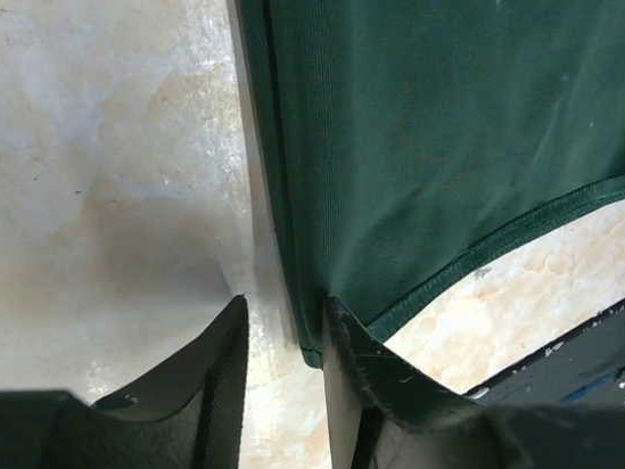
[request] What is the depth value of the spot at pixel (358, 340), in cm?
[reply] 10.7
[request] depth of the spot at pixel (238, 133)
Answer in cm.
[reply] 13.2
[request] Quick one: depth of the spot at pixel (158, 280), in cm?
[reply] 13.6
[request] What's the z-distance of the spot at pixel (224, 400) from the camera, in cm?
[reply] 8.6
